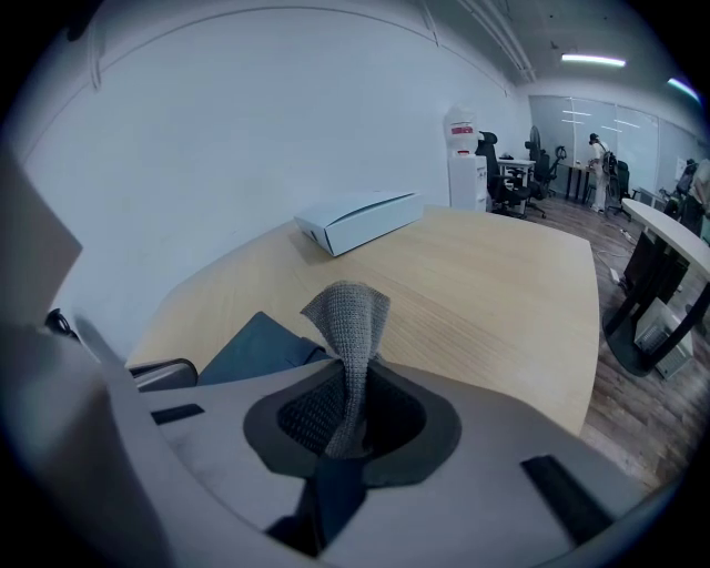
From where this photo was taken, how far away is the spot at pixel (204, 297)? 37.3cm from the camera.
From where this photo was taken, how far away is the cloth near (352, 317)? 10.6cm from the camera.
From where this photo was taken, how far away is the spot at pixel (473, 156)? 115.3cm from the camera.
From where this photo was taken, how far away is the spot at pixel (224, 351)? 16.1cm from the camera.
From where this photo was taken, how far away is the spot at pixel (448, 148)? 126.9cm from the camera.
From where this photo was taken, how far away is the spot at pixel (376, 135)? 93.5cm from the camera.
